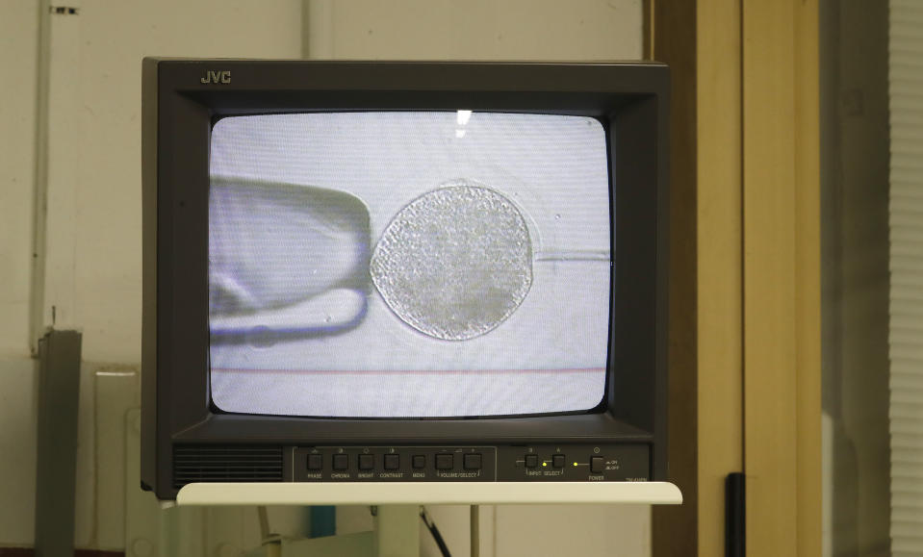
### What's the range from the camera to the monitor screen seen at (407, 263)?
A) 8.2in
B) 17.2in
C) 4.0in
B) 17.2in

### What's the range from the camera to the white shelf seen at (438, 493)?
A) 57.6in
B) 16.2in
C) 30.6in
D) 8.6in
B) 16.2in

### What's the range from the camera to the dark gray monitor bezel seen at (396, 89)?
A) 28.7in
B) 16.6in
B) 16.6in

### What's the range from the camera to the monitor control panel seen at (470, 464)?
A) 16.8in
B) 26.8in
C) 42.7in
A) 16.8in

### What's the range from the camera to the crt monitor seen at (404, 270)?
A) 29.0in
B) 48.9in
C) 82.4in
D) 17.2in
D) 17.2in

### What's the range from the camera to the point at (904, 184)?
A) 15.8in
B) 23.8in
B) 23.8in

